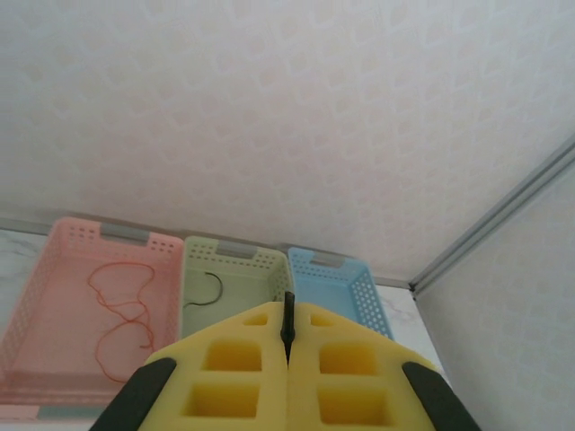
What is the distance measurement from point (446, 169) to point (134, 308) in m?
0.636

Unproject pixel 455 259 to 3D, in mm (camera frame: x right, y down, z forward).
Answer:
(438, 117, 904)

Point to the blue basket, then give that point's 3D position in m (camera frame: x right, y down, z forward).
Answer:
(347,282), at (0.147, 0.162, 0.842)

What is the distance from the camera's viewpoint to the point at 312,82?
0.513 metres

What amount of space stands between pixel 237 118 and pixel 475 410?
2.691 ft

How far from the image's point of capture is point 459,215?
81.1 centimetres

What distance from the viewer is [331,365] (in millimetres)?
74

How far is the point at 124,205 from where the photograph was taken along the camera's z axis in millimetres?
639

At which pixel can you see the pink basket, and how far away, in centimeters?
(36, 314), 52.3 centimeters

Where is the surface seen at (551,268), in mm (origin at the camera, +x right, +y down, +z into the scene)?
(540, 110, 706)

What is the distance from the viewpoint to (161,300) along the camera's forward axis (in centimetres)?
62.6

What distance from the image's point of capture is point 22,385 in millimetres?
463

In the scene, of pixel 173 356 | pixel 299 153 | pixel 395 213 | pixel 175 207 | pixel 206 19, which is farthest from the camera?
pixel 395 213

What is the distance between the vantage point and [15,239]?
59.6 centimetres

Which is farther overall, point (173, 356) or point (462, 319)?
point (462, 319)

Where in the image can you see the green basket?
(243, 268)

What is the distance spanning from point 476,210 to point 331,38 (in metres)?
0.558

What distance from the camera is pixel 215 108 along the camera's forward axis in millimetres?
523

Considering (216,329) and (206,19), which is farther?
(206,19)

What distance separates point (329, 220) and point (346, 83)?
0.312m

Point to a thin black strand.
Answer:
(287, 306)
